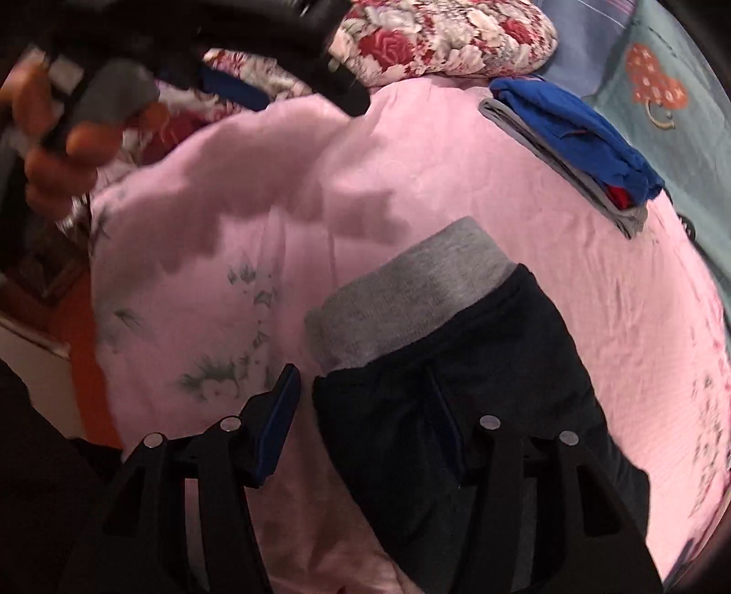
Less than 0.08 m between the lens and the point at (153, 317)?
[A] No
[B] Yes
A
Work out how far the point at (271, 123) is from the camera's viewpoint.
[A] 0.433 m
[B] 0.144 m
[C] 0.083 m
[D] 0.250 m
D
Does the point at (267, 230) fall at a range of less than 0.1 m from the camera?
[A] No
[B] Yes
A
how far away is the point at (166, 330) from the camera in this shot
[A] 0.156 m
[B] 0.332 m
A
